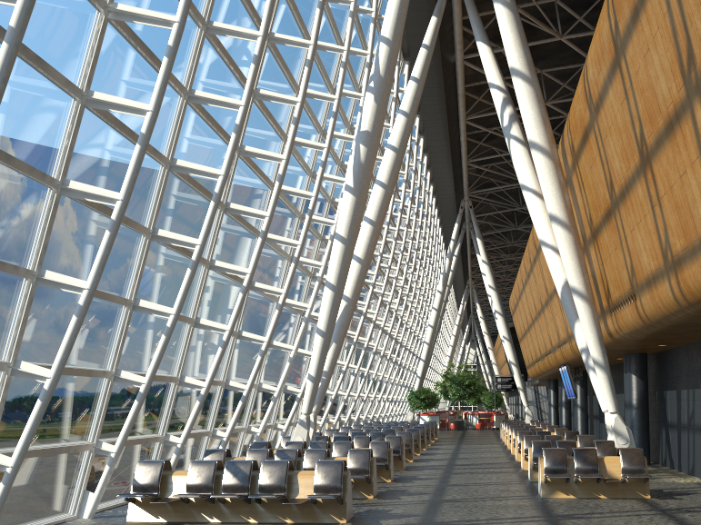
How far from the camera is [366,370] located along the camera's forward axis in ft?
109

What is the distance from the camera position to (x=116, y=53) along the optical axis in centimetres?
1077

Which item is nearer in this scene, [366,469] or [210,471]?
[210,471]

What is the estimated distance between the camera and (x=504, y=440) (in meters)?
34.2

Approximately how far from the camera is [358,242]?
21680 mm

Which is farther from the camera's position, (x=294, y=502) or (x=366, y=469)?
(x=366, y=469)

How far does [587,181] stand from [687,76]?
7.10 metres

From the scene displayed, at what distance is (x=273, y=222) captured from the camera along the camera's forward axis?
18.8m

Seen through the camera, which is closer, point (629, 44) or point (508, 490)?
point (629, 44)

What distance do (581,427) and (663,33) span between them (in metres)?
25.2

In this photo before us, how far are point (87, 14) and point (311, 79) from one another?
970 centimetres

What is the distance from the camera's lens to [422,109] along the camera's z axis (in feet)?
113

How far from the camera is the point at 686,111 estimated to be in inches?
386

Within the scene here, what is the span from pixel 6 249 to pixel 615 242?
1086 cm

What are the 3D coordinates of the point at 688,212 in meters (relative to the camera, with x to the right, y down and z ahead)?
(4.53, -0.67, 10.63)

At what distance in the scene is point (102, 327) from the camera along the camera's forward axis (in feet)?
38.7

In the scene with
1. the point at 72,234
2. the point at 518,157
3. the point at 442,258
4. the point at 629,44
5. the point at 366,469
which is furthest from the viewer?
the point at 442,258

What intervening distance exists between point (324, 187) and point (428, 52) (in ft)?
16.5

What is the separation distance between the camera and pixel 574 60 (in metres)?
37.6

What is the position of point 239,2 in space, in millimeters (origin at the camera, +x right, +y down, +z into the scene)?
(-1867, -4395, 14302)

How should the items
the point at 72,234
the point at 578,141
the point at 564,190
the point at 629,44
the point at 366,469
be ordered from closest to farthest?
the point at 72,234
the point at 629,44
the point at 366,469
the point at 578,141
the point at 564,190

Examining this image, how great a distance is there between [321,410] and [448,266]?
75.2 ft

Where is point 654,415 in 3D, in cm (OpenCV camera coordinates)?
(841, 422, 2148)
